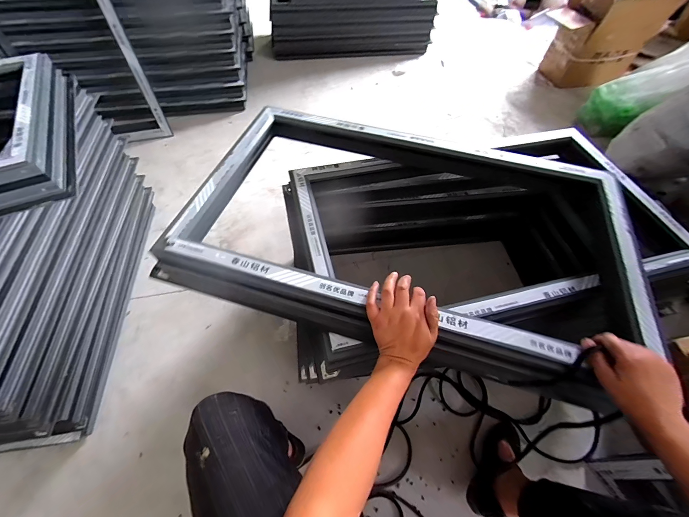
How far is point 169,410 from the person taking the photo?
892 mm

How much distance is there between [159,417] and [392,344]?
0.823 metres

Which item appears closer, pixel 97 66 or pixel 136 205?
pixel 136 205

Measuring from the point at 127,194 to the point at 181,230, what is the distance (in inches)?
29.81

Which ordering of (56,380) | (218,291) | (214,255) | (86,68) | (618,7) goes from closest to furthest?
(214,255) < (218,291) < (56,380) < (86,68) < (618,7)

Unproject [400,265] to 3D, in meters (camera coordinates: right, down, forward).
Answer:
(0.226, 0.029, 1.208)

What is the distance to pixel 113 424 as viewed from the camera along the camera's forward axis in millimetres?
851

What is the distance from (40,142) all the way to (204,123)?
46.51 inches

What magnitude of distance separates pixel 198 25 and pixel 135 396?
1567 mm

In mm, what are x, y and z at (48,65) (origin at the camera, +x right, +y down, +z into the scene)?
(-771, -504, 778)

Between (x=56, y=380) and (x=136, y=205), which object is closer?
(x=56, y=380)

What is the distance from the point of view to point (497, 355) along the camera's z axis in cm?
47.1

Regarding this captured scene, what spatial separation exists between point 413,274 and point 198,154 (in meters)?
1.243

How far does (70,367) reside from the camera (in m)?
0.784

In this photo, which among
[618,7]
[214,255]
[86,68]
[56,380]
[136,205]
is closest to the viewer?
[214,255]

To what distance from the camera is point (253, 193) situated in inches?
54.85

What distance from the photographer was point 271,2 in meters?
1.983

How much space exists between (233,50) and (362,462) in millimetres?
1831

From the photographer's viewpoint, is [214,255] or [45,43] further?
[45,43]

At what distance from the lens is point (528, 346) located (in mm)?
452

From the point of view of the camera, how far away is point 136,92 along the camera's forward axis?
4.814 ft

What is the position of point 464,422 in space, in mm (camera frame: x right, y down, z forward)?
(347, 474, 860)

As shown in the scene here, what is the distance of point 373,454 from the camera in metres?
0.365
